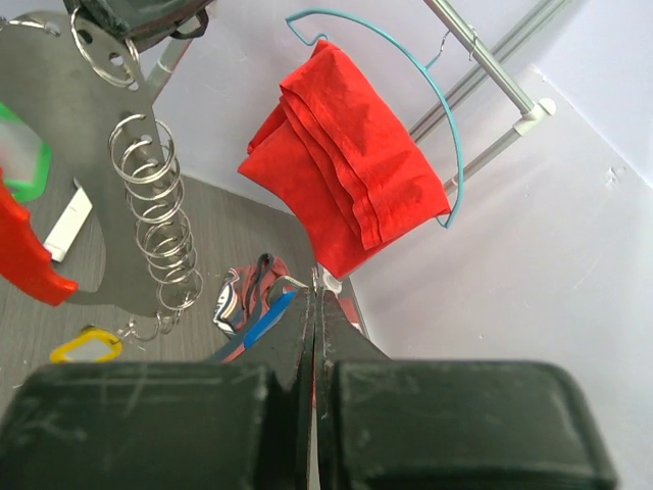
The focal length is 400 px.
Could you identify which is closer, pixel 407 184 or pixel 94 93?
pixel 94 93

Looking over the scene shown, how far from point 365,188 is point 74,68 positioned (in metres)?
0.536

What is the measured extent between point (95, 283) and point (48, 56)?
52.1 centimetres

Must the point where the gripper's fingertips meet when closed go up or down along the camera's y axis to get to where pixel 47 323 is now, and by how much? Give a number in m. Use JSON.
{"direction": "down", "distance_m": 0.074}

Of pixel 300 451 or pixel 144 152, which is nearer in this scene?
pixel 300 451

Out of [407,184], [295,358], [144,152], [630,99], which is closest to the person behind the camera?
[295,358]

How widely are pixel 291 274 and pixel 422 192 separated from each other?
36.4 centimetres

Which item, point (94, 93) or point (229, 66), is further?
point (229, 66)

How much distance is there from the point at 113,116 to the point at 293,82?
1.761ft

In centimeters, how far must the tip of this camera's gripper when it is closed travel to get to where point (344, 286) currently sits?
83.3

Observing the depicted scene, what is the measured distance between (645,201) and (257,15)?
69.2 centimetres

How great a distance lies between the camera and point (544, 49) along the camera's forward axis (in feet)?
2.585

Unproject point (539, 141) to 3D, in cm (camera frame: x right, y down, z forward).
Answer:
(41.2, -20.4, 75.1)

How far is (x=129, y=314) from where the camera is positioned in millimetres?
572

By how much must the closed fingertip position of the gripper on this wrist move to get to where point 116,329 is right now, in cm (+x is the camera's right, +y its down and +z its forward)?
(-27.9, 9.2, 39.8)

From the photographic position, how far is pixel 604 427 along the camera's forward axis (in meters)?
0.572

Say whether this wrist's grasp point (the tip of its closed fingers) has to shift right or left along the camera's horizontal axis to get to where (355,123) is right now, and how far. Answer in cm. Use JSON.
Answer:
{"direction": "right", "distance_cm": 5.6}

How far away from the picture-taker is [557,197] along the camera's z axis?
2.296ft

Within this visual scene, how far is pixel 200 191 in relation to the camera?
0.837m

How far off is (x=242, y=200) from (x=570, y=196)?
2.133 ft

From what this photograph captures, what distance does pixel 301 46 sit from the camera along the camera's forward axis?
741 millimetres

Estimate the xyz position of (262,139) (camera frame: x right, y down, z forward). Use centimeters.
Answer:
(-10.5, -19.8, 72.2)

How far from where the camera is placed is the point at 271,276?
0.753 metres

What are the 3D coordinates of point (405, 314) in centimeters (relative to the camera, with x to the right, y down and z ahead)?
(18.5, 14.3, 87.5)

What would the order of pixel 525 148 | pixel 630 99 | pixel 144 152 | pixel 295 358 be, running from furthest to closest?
pixel 525 148 → pixel 630 99 → pixel 144 152 → pixel 295 358

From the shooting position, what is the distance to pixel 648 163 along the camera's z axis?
0.615 metres

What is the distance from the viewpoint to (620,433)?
556 mm
